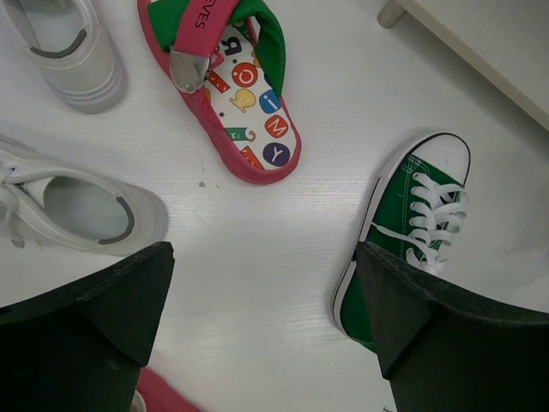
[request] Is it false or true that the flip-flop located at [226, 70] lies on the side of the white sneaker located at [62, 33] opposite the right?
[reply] false
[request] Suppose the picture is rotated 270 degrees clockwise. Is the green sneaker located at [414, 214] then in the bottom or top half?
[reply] top
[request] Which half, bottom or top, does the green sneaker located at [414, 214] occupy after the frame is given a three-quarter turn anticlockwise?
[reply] bottom
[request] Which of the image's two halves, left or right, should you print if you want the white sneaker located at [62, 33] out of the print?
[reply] right
